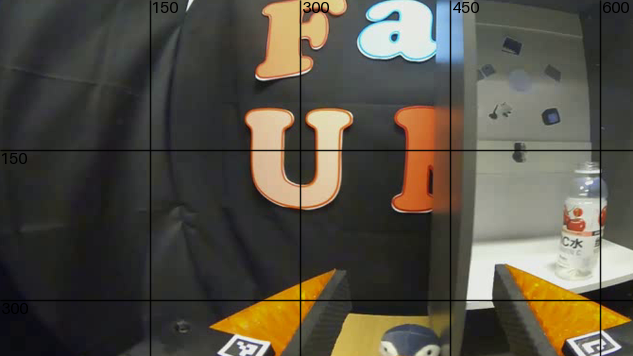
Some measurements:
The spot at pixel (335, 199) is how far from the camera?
0.813 m

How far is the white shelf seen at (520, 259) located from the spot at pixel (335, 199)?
0.496 m

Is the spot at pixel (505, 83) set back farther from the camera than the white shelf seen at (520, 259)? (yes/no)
yes

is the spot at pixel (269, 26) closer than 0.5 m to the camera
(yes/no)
no

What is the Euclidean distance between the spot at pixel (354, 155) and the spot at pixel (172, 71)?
0.687 m

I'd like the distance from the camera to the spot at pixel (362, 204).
0.791 m

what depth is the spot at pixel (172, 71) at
0.881 m

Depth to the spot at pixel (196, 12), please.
0.878 m

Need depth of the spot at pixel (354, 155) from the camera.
0.785 m

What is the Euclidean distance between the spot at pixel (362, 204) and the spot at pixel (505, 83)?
0.494 m

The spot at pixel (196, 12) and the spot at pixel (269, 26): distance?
0.325 m

